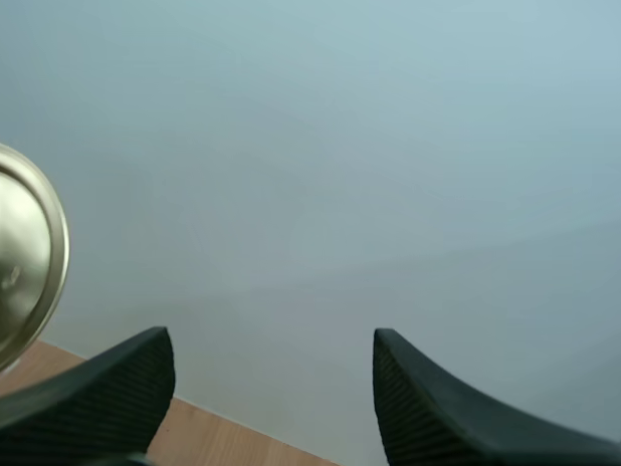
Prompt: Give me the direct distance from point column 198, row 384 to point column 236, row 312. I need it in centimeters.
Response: 16.3 centimeters

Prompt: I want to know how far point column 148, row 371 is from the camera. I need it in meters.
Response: 0.102 meters

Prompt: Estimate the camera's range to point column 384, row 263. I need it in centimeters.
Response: 42.8 centimeters

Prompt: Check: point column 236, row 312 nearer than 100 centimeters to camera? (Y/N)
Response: Y

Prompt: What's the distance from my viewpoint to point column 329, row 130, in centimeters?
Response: 37.5 centimeters

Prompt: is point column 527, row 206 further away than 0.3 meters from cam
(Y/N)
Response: Y

